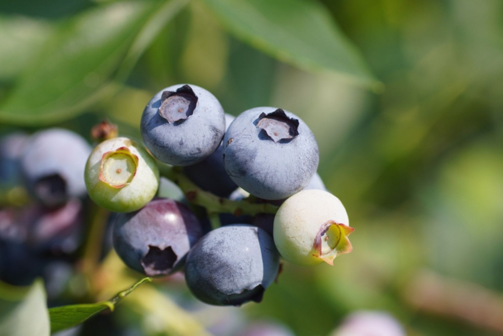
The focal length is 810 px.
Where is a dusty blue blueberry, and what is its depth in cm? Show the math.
Location: (232, 265)
Endpoints: (187, 282), (275, 248)
Size in the image = sqrt((275 - 187)^2 + (282 - 248)^2) = 94 px
True size: about 1.5 cm
Distance = focal length * true size / size in the image = 810 * 1.5 / 94 = 12.9 cm
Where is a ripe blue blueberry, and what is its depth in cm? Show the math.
Location: (269, 152)
Endpoints: (229, 128), (311, 177)
Size in the image = sqrt((311 - 229)^2 + (177 - 128)^2) = 96 px
True size: about 1.5 cm
Distance = focal length * true size / size in the image = 810 * 1.5 / 96 = 12.7 cm
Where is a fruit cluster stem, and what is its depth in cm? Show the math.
Location: (213, 198)
Endpoints: (161, 172), (273, 214)
Size in the image = sqrt((273 - 161)^2 + (214 - 172)^2) = 120 px
True size: about 2.0 cm
Distance = focal length * true size / size in the image = 810 * 2.0 / 120 = 13.5 cm
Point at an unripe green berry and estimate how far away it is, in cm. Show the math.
Location: (312, 228)
Endpoints: (274, 237), (348, 220)
Size in the image = sqrt((348 - 274)^2 + (237 - 220)^2) = 76 px
True size: about 1.2 cm
Distance = focal length * true size / size in the image = 810 * 1.2 / 76 = 12.8 cm
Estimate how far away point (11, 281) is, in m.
0.18
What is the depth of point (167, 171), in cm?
13.9
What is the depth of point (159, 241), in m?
0.13
